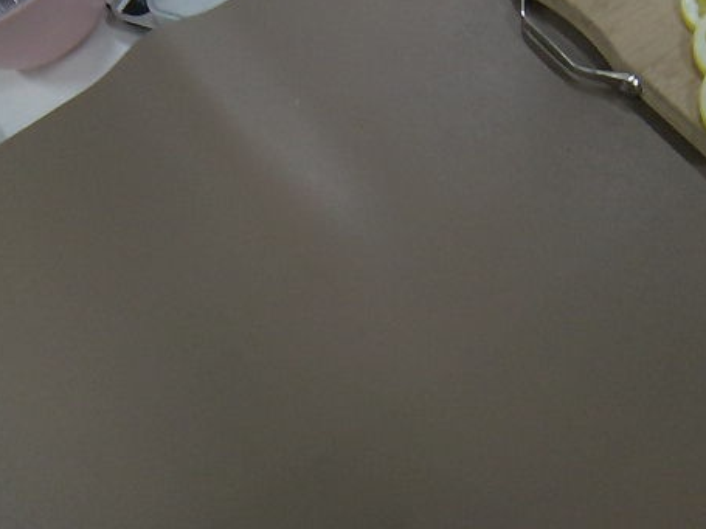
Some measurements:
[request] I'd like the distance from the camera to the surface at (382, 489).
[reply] 35.1 cm
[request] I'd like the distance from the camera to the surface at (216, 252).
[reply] 43.4 cm
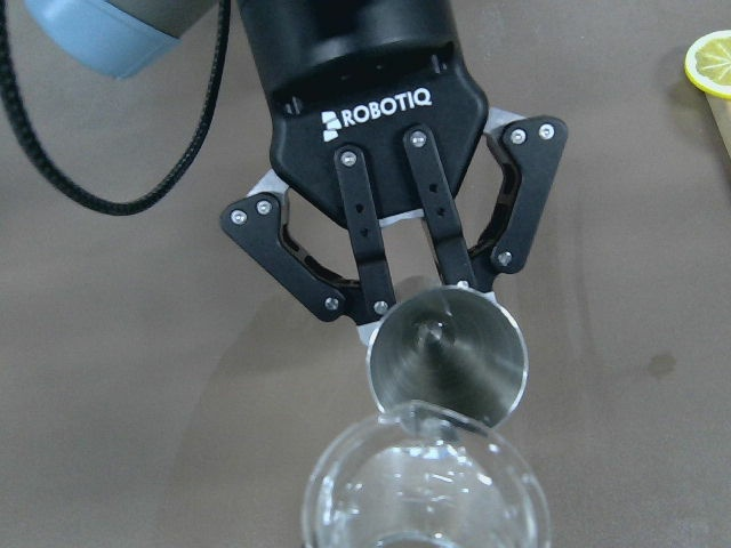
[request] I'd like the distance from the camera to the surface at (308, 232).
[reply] 37.9 cm
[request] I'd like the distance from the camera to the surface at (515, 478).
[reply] 28.5 cm
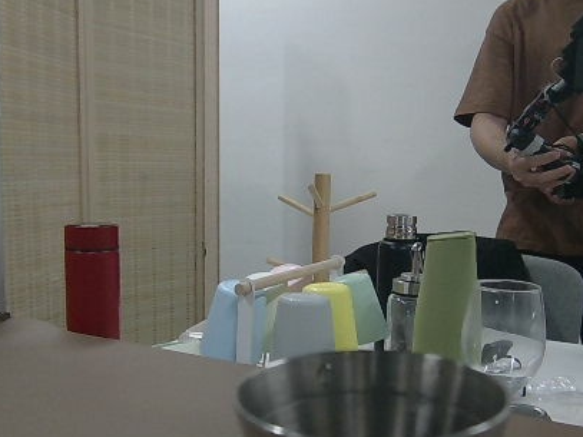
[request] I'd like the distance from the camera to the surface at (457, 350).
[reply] 65.7 cm
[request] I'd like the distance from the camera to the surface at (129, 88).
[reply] 177.5 cm
